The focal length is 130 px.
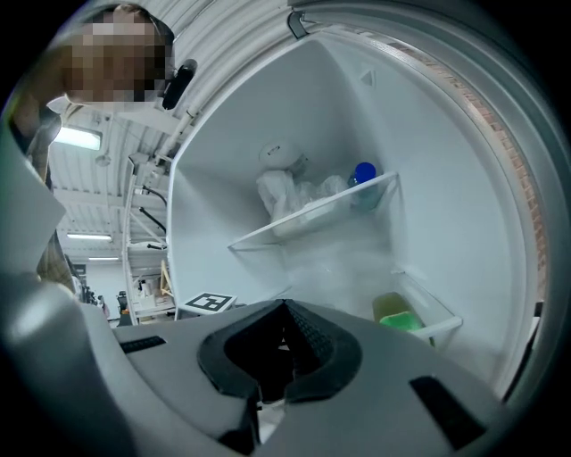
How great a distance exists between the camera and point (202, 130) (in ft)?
0.738

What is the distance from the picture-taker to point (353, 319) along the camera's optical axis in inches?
2.78

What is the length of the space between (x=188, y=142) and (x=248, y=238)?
27.5 cm

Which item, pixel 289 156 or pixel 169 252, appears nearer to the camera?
pixel 169 252

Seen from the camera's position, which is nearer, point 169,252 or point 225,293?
point 169,252

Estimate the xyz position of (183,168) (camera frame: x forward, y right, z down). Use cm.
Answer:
(29.1, -27.0, -16.6)

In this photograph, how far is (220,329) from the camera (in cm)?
5.9

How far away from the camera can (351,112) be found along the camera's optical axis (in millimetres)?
207

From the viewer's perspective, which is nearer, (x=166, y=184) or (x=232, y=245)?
(x=232, y=245)

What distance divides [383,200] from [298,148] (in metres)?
0.264

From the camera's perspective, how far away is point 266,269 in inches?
17.93

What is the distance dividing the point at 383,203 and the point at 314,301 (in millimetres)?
416

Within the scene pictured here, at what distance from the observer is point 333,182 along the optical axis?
285 millimetres

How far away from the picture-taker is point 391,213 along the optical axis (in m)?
0.261

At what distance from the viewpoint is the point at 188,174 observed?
307 millimetres

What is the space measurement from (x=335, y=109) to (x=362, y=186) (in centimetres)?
21.3

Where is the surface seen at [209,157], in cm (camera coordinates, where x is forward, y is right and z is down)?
(29.6, -19.4, -18.8)
